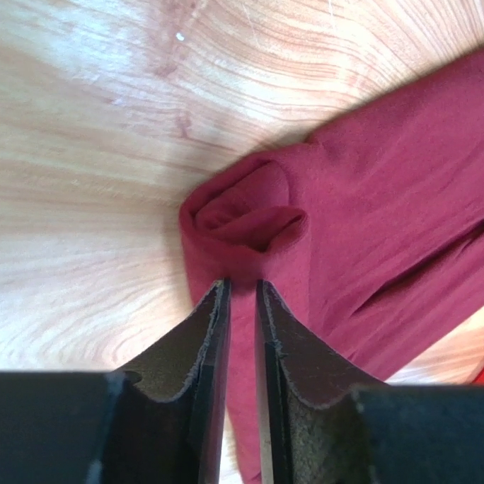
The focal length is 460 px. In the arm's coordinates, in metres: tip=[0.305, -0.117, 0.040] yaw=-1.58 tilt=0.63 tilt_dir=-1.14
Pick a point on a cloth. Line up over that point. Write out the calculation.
Cloth: at (394, 217)
Spot straight below the gripper: (223, 271)
Gap right in the picture ≈ 0.110 m
Gap up in the picture ≈ -0.026 m, after correcting for the viewing angle (in raw pixels, the point is above the landing spot)
Picture right, in the arm's axes = (cos(yaw), sin(yaw)) = (cos(-1.58), sin(-1.58)) = (-0.009, -1.000)
Picture up, in the arm's axes = (-sin(yaw), cos(yaw)) = (1.000, -0.009)
Move = gap right × picture right + gap up × picture up = 0.110 × (-0.009, -1.000) + (-0.026) × (1.000, -0.009) = (-0.027, -0.110) m
Target = tip + move = (0.305, -0.117) + (-0.027, -0.110) = (0.278, -0.227) m
Length of the move = √((-0.027)² + (-0.110)²) = 0.113 m
Lined up before the move (within 0.02 m)? 0.113 ≥ 0.02, so no
